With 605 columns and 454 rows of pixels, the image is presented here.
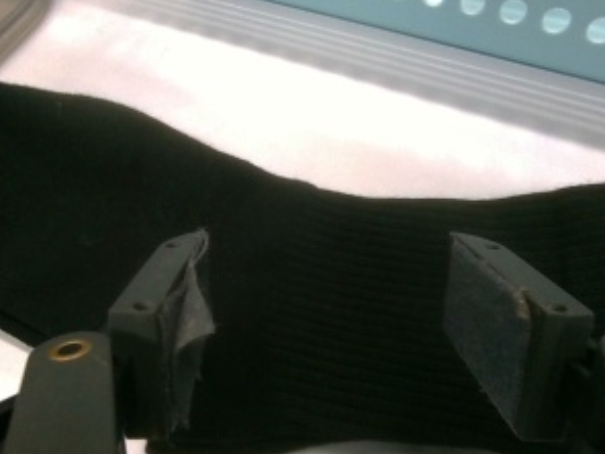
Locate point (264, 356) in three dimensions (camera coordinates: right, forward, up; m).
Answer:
(-0.009, 0.107, -0.032)

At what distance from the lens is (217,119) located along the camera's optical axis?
183mm

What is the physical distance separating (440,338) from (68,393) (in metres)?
0.08

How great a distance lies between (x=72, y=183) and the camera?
0.520ft

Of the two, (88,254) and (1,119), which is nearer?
(88,254)

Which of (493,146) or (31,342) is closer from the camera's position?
(31,342)

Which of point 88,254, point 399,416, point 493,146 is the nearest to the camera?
point 399,416

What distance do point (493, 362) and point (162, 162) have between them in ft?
0.41

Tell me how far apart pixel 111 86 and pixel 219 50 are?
52 millimetres

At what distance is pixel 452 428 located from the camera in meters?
0.10

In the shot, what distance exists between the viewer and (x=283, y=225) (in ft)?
0.45

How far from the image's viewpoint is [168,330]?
6.7 cm

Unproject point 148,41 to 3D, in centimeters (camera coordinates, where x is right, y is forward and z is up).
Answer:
(-7.4, 21.0, 8.9)

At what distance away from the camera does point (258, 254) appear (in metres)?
0.13

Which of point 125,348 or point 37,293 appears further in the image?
point 37,293

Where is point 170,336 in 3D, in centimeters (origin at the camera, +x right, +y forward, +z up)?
(-2.1, 6.8, -1.7)

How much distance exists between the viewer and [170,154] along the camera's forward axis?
16.1 cm

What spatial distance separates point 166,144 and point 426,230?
0.10 meters

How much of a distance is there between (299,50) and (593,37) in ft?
0.36

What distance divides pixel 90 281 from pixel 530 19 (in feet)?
0.59

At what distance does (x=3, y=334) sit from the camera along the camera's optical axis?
0.465ft

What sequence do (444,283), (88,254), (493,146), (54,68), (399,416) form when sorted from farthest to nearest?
(54,68) > (493,146) > (88,254) > (444,283) > (399,416)

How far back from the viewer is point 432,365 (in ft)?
0.33
